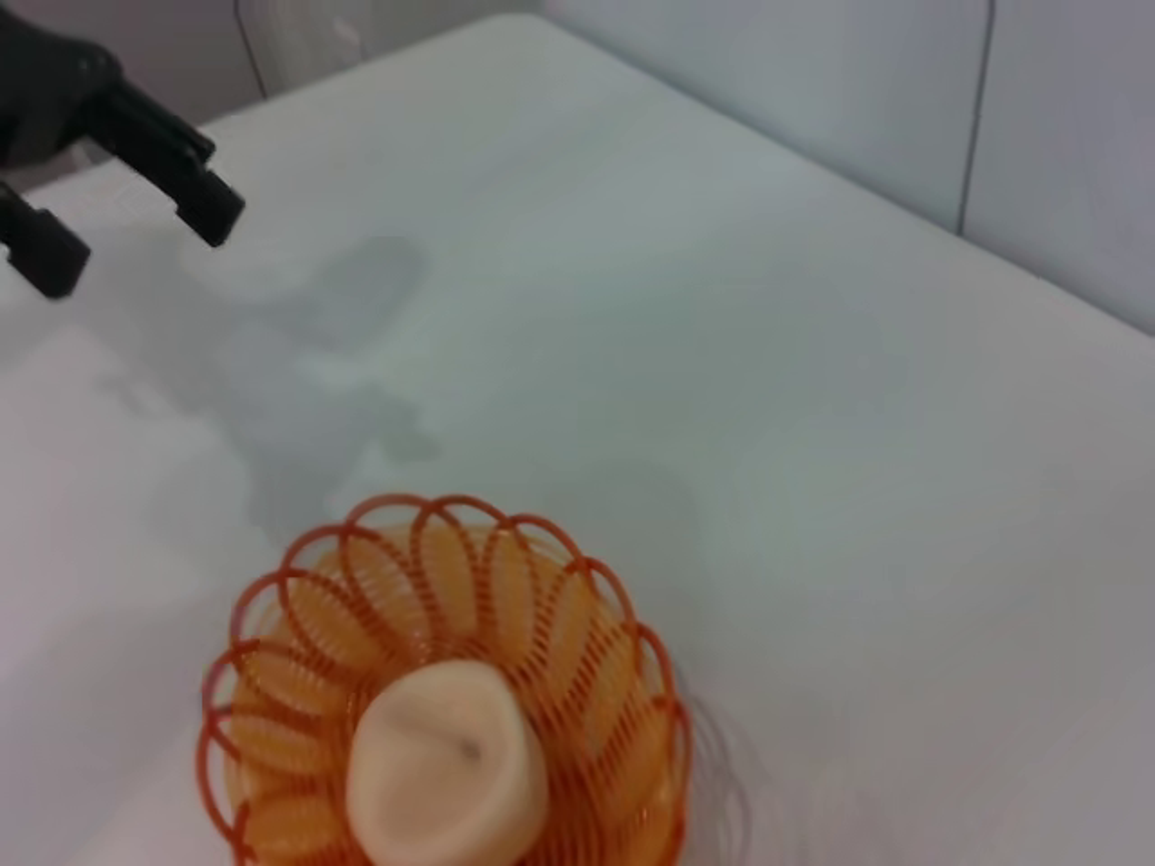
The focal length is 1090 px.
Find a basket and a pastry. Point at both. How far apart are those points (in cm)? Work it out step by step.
Basket: pixel (345, 605), depth ~ 37.8 cm
Pastry: pixel (446, 764), depth ~ 31.2 cm
Offset in the image plane ~ 5.6 cm
Depth offset = 37.8 - 31.2 = 6.6 cm
Distance = sqrt(offset in the image plane**2 + depth offset**2) = sqrt(5.6**2 + 6.6**2) = 8.7 cm
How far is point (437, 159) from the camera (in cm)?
66.7
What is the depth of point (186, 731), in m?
0.389
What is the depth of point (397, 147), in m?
0.683
